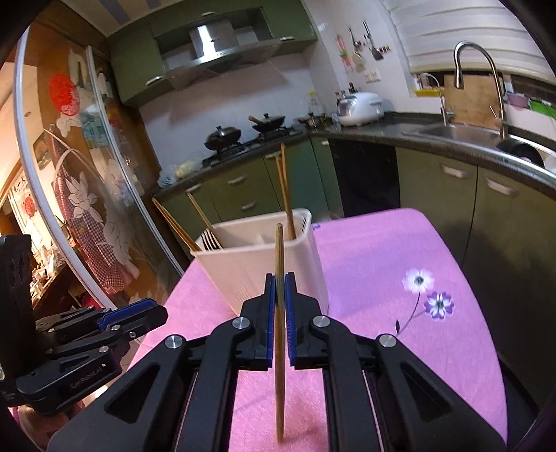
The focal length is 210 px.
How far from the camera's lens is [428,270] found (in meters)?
0.278

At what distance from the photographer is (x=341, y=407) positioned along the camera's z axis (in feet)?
0.134

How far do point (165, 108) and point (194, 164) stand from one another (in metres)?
0.700

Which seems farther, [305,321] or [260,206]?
[260,206]

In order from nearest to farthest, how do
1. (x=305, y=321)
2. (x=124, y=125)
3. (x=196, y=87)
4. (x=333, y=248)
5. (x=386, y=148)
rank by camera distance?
1. (x=305, y=321)
2. (x=333, y=248)
3. (x=386, y=148)
4. (x=124, y=125)
5. (x=196, y=87)

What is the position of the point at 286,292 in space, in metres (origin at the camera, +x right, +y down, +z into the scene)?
(0.005, 0.032, 0.104)

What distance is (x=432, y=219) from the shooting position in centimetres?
70.5

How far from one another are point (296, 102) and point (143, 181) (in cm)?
159.8

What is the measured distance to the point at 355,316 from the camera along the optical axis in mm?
269

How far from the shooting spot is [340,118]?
1.221 meters

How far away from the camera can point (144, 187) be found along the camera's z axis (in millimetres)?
1388

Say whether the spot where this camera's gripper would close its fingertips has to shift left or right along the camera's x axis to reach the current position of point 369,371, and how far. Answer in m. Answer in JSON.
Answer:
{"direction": "right", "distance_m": 0.034}

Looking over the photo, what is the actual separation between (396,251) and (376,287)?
0.297 ft

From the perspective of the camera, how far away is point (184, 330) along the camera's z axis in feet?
1.123

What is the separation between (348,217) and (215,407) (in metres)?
1.581

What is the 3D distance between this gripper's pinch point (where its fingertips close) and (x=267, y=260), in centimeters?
8.4

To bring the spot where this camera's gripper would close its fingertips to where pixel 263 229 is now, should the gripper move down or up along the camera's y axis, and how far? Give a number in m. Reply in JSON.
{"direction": "up", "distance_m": 0.036}

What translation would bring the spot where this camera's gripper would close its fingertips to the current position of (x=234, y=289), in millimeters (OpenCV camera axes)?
(-54, 39, 131)

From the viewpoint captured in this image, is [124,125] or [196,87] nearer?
[124,125]

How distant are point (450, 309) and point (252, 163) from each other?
1.475 m

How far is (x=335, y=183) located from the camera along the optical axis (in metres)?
1.476

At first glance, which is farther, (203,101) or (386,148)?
(203,101)

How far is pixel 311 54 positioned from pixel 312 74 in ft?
0.764

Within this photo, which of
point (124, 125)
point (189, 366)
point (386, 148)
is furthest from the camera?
point (124, 125)

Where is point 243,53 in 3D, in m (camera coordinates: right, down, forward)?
(-0.256, -1.370, 1.234)

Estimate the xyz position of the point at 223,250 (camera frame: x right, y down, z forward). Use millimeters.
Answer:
(-55, 22, 223)

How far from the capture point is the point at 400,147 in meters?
0.716
